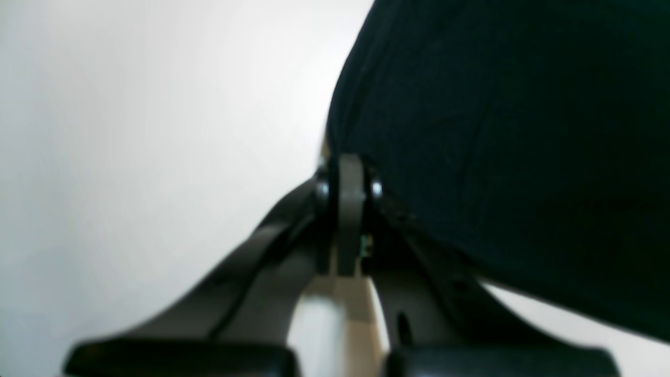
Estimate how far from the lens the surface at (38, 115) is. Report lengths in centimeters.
approx. 13.7 cm
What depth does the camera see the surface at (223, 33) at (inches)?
approx. 5.8 in
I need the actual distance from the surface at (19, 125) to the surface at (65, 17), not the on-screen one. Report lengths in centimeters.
approx. 6.3 cm
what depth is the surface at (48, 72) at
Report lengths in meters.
approx. 0.141 m
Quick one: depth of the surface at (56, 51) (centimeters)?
approx. 14.4 cm
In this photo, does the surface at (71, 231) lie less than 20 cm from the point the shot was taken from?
yes
